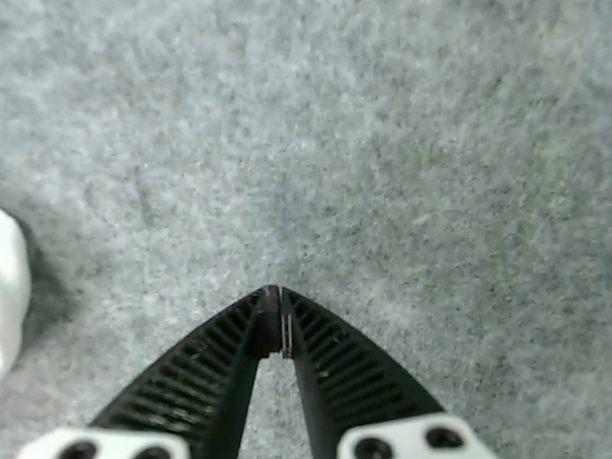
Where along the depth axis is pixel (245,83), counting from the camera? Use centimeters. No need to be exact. Around 12 cm
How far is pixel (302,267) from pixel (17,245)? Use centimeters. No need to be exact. Around 8 cm
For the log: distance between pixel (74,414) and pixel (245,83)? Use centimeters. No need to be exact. Around 11 cm
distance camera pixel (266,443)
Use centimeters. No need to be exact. Around 14 cm
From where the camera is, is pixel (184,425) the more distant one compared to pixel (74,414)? No
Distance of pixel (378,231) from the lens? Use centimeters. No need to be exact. Around 13 cm
